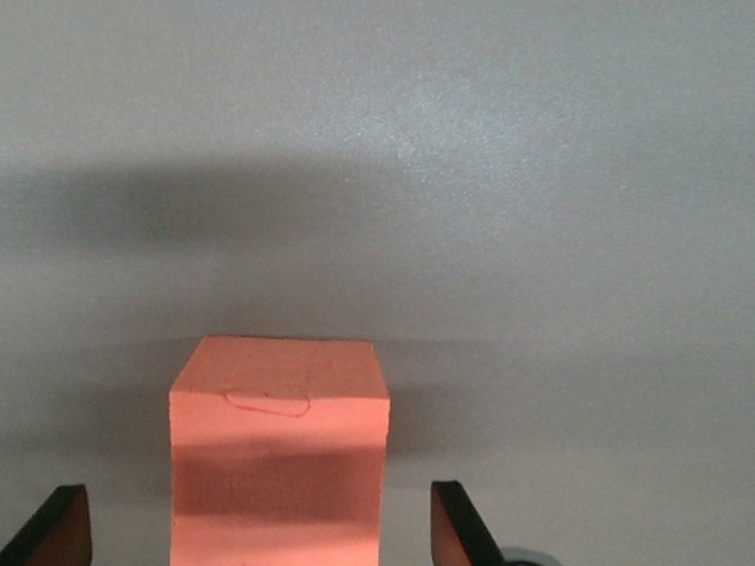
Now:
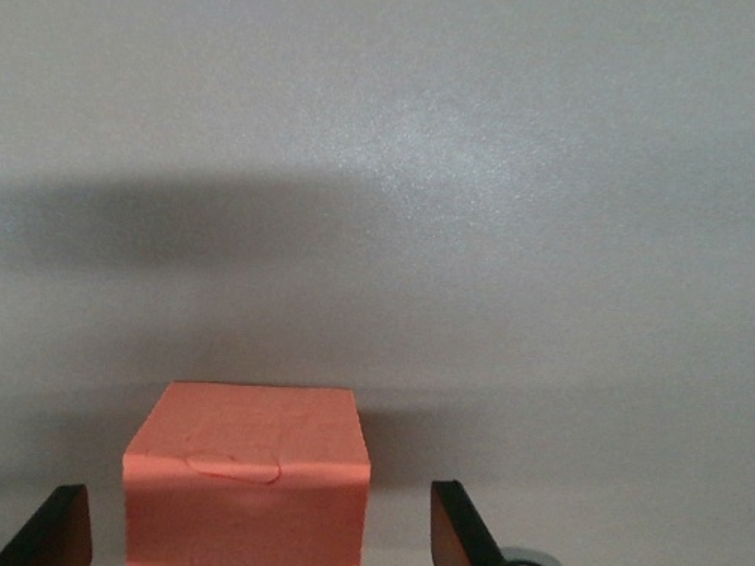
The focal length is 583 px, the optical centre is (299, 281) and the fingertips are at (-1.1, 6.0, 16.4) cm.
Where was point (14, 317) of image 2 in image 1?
[43, 291]
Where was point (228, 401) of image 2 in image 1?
[259, 350]
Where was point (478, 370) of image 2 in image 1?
[488, 322]
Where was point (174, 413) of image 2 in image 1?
[211, 360]
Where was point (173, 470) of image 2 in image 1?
[214, 405]
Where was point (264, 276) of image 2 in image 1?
[288, 240]
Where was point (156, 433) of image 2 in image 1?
[197, 374]
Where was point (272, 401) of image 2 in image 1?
[298, 351]
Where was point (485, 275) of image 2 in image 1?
[495, 234]
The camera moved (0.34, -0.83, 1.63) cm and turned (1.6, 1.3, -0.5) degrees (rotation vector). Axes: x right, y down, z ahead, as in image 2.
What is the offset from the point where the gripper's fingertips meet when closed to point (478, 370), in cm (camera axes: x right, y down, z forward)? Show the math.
Match in image 1: (488, 322)
Lens distortion: small
With the camera's turn undone = (488, 322) rotated by (-1.6, -1.3, 0.5) degrees = (473, 340)
Disparity in y = 340 - 370 = -30 px
Pixels from centre = 340 - 281 = 59 px
Depth = (focal length * move down - pixels from centre * move ahead) / disparity = (583 * (-0.83) - 59 * 1.63) / (-30) = (-483.89 - 96.17) / (-30) = -580.06 / (-30) = 19.3 cm
Right of the camera = (x - centre x) * depth / focal length = (478 - 299) * 19.3 / 583 = 5.9 cm
Down from the camera = (y - centre y) * depth / focal length = (370 - 281) * 19.3 / 583 = 2.9 cm
From the fingertips = (right, down, depth) - fingertips = (5.9, 2.9, 19.3) - (-1.1, 6.0, 16.4) = (7.0, -3.1, 2.9) cm
Between the fingers? no
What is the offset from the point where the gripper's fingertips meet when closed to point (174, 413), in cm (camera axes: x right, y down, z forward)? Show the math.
Match in image 1: (211, 360)
Lens distortion: small
With the camera's turn undone = (211, 360) rotated by (-1.6, -1.3, 0.5) degrees = (196, 376)
Disparity in y = 376 - 413 = -37 px
Pixels from centre = 376 - 281 = 95 px
Depth = (focal length * move down - pixels from centre * move ahead) / disparity = (583 * (-0.83) - 95 * 1.63) / (-37) = (-483.89 - 154.85) / (-37) = -638.74 / (-37) = 17.3 cm
Right of the camera = (x - centre x) * depth / focal length = (174 - 299) * 17.3 / 583 = -3.7 cm
Down from the camera = (y - centre y) * depth / focal length = (413 - 281) * 17.3 / 583 = 3.9 cm
From the fingertips = (right, down, depth) - fingertips = (-3.7, 3.9, 17.3) - (-1.1, 6.0, 16.4) = (-2.6, -2.1, 0.9) cm
Between the fingers? no
